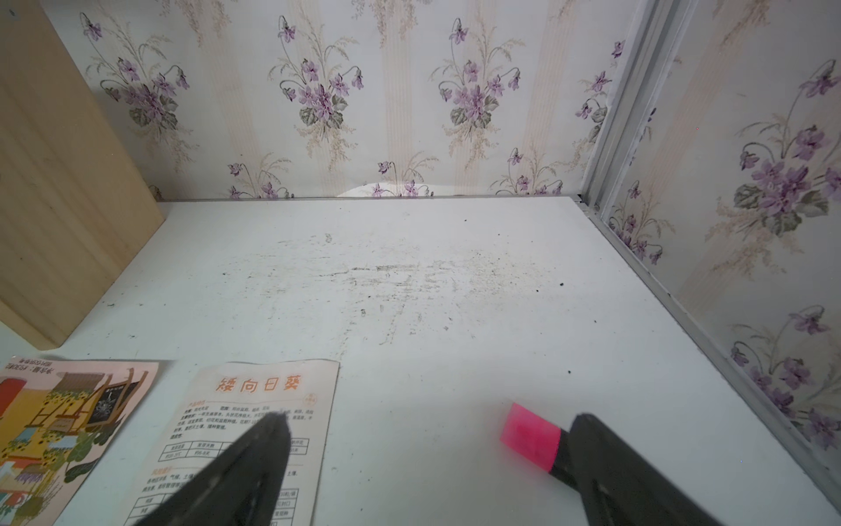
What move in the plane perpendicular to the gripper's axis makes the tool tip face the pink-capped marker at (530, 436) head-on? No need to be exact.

About 68 mm right and 91 mm down.

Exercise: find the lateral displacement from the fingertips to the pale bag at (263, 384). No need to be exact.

My estimate is 124 mm left.

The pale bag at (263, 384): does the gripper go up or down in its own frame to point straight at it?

It's down.

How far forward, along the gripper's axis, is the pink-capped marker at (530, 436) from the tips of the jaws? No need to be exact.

61 mm along the approach axis.

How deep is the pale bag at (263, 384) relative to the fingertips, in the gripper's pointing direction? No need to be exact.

Something like 99 mm.

